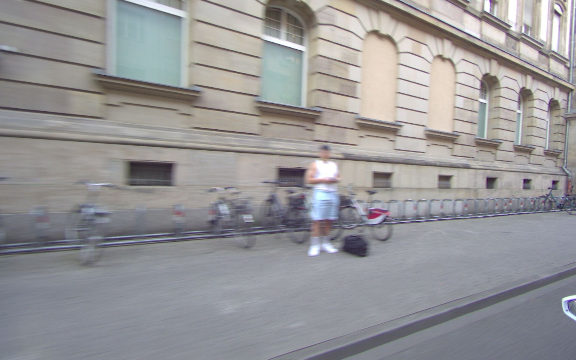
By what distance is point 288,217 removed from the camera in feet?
20.3

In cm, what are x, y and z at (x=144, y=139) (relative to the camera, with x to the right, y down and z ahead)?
(-294, -83, 596)

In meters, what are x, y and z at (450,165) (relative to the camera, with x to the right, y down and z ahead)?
(6.18, -0.62, 11.40)

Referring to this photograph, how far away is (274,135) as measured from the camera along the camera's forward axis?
779cm

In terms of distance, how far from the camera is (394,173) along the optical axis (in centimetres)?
974

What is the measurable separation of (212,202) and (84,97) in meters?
3.07

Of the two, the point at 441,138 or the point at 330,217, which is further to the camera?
the point at 441,138

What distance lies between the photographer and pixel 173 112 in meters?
6.46

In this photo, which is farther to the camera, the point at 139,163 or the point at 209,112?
the point at 209,112

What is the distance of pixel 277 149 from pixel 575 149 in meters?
19.1

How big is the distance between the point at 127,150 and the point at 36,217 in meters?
1.78

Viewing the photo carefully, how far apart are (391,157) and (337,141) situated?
2.18 metres

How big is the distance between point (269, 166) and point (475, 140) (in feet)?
32.9

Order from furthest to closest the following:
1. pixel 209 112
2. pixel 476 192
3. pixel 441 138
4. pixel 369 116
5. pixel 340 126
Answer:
pixel 476 192 > pixel 441 138 > pixel 369 116 > pixel 340 126 > pixel 209 112

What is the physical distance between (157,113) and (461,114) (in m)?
11.4

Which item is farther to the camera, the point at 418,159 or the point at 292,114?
the point at 418,159

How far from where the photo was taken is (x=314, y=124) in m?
8.36

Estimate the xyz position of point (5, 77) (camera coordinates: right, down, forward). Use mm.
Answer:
(-4850, -1717, 5031)

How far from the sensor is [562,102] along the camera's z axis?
1717cm

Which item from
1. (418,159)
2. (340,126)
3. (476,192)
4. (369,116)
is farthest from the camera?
(476,192)

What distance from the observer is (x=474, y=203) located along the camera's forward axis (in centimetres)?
1098

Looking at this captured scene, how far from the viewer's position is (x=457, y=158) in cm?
1186

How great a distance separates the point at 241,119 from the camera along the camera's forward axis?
7210 mm
